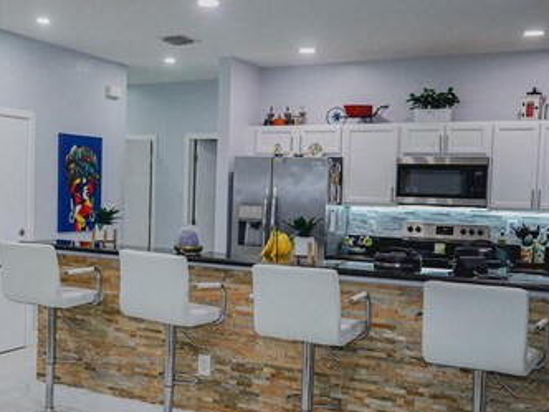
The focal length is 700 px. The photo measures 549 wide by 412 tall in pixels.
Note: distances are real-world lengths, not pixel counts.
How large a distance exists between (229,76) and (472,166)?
2.37m

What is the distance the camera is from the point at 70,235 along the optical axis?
6.51 metres

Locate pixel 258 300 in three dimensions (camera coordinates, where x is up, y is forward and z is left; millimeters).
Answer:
(-438, 3264, 75)

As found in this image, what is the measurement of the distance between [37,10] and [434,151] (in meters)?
3.53

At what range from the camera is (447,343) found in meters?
2.95

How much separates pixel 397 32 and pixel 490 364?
348 centimetres

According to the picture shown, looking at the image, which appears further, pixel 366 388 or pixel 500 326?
pixel 366 388

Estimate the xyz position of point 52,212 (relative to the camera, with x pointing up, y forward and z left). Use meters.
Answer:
(-0.06, 6.28, 2.03)

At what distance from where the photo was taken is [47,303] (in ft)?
12.5

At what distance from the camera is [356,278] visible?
350cm

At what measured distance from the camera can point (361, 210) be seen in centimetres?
700

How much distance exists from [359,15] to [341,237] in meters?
2.32

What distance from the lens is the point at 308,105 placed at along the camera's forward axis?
23.5 ft

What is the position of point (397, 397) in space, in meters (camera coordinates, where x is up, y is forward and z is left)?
(-0.95, 3.52, -0.60)

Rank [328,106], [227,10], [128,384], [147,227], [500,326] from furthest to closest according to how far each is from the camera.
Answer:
[147,227], [328,106], [227,10], [128,384], [500,326]

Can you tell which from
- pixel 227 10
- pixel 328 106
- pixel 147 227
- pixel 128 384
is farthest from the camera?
pixel 147 227

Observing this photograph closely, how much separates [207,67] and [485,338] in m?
5.23

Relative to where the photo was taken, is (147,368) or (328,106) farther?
(328,106)

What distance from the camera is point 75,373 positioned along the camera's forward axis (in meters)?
4.41

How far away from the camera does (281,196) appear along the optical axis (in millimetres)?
6555

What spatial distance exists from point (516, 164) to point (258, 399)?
3433 mm

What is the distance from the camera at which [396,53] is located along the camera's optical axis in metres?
6.56

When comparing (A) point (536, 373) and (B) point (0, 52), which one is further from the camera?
(B) point (0, 52)
